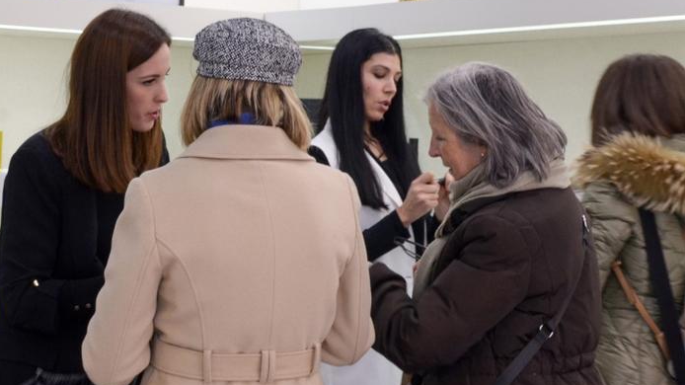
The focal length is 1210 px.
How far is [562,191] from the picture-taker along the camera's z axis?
251cm

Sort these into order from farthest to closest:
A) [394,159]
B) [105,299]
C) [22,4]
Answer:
[22,4]
[394,159]
[105,299]

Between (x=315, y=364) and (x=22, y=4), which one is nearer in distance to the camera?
(x=315, y=364)

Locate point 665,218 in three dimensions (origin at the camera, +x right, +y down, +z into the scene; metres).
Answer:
(0.74, 0.06, 2.79)

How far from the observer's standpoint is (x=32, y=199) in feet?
8.62

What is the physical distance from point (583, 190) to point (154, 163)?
3.35ft

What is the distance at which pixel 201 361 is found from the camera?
2.12 m

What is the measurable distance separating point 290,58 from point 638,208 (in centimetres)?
98

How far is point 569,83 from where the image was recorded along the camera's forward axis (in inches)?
183

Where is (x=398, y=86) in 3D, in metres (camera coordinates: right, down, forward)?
(0.16, -0.31, 3.49)

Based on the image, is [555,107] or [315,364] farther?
[555,107]

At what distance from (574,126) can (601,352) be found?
1.96m

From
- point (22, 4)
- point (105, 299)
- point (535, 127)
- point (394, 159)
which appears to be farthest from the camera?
point (22, 4)

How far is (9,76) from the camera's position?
16.4 ft

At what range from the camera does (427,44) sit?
491cm

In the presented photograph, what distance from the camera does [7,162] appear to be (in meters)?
4.99

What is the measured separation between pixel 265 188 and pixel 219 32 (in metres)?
0.30

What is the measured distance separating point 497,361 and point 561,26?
76.4 inches

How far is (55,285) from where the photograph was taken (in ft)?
8.59

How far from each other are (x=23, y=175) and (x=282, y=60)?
75cm

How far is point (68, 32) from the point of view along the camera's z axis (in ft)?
15.1

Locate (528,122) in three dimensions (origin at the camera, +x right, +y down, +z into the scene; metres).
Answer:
(0.38, -0.14, 2.51)
